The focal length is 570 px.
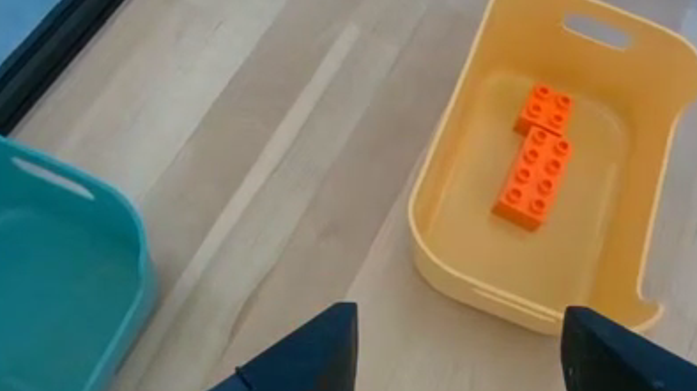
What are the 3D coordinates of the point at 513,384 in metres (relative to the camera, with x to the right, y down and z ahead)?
(0.103, 0.117, 0.340)

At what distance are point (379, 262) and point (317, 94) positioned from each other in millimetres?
132

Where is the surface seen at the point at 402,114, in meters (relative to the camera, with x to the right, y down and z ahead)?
(0.040, -0.058, 0.416)

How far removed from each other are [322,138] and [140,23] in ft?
0.52

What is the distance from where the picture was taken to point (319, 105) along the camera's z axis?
0.42m

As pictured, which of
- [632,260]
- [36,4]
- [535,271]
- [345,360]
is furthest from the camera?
[36,4]

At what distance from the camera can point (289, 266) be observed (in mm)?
367

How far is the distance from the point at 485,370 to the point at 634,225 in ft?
0.43

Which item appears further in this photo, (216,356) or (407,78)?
(407,78)

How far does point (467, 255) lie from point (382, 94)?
5.30 inches

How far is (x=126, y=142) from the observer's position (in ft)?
1.31

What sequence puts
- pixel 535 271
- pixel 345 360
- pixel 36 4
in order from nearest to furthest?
pixel 345 360, pixel 535 271, pixel 36 4

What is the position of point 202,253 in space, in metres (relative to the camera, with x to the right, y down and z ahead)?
(-0.091, 0.037, 0.368)

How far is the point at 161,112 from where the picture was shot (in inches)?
16.07

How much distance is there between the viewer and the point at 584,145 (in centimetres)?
40.7

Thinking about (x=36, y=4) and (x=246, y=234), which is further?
(x=36, y=4)

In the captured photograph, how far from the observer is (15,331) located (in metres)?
0.34

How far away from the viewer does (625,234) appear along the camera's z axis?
35.2 cm

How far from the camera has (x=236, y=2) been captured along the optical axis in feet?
1.47

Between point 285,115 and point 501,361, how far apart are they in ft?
0.72

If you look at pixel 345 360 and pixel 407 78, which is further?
pixel 407 78

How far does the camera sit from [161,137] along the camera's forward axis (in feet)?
1.31

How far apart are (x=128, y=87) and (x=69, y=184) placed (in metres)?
0.12
